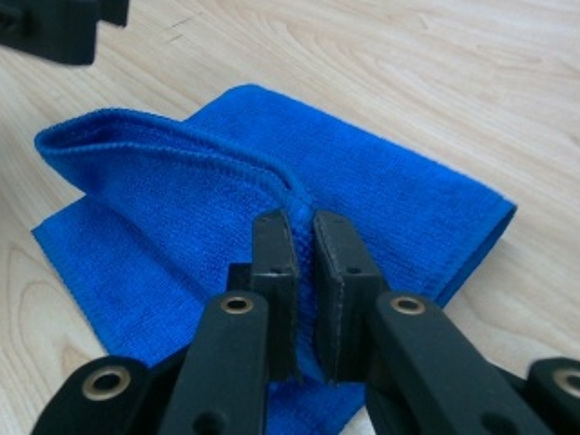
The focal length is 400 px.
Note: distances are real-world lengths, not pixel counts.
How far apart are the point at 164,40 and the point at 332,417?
0.968ft

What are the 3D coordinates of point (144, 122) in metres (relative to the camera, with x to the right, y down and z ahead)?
(-0.053, -0.035, 0.139)

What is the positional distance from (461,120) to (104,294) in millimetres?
191

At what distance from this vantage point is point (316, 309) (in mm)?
88

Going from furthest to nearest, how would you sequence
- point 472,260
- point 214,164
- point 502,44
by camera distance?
point 502,44 → point 472,260 → point 214,164

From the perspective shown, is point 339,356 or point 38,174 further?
point 38,174

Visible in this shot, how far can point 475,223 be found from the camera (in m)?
0.140

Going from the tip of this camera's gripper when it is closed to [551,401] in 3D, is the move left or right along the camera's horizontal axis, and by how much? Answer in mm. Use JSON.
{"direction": "right", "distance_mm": 33}

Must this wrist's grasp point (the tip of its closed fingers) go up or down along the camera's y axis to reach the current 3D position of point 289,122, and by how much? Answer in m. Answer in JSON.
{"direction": "up", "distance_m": 0.052}

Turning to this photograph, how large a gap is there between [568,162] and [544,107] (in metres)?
0.039

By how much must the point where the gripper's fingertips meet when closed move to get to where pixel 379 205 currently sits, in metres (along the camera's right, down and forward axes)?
(0.033, -0.011, 0.041)

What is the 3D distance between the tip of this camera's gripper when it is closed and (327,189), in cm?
5.7

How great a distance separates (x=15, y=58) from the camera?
31.8 centimetres

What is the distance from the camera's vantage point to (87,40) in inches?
5.18

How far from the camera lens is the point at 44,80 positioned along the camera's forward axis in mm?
289

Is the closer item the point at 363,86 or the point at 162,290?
the point at 162,290

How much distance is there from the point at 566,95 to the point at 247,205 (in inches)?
7.72

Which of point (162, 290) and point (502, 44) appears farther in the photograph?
point (502, 44)

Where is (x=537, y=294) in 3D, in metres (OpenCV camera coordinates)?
(0.089, 0.028, 0.148)

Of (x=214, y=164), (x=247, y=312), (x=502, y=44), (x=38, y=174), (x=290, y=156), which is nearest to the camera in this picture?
(x=247, y=312)

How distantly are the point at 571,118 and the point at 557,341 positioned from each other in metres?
0.122

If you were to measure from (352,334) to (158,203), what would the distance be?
0.082 m

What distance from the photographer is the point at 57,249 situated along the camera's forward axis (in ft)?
0.560

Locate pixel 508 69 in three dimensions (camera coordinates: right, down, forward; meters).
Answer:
(0.125, -0.085, 0.233)

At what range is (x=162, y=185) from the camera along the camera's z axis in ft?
0.436

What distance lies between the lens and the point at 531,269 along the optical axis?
0.155 meters

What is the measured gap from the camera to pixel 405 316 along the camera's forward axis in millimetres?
65
